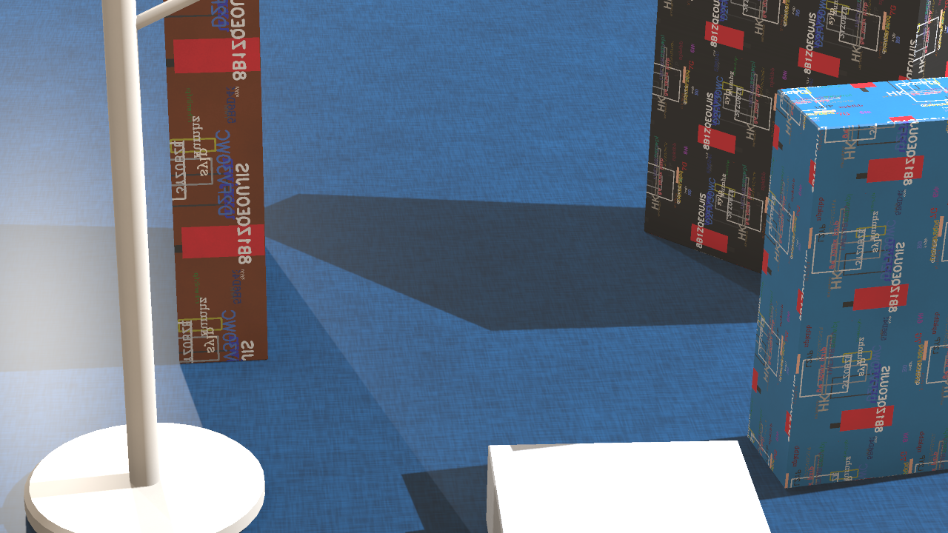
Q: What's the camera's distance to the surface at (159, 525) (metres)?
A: The camera depth at the surface at (159, 525) is 1.11 metres.
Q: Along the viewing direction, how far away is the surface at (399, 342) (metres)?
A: The estimated depth of the surface at (399, 342) from the camera is 1.33 metres.
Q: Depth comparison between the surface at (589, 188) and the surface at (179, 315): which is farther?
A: Seen from the camera, of the surface at (589, 188) and the surface at (179, 315) the further one is the surface at (589, 188).
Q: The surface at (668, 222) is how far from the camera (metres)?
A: The depth of the surface at (668, 222) is 1.47 metres.
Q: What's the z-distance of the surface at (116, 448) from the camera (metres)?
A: From the viewpoint of this photo, the surface at (116, 448) is 1.18 metres away.
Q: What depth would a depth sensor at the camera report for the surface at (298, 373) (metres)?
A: By my estimate, the surface at (298, 373) is 1.29 metres from the camera.
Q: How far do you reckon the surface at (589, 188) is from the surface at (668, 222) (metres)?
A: The distance separating the surface at (589, 188) and the surface at (668, 222) is roughly 0.10 metres.
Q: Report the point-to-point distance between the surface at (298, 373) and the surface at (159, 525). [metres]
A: The Euclidean distance from the surface at (298, 373) to the surface at (159, 525) measures 0.20 metres.
